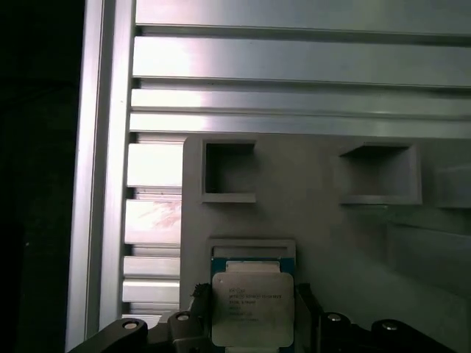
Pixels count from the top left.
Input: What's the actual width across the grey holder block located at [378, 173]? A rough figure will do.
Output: Close to 4 cm.
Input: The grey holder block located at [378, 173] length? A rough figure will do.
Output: It's about 5 cm long.
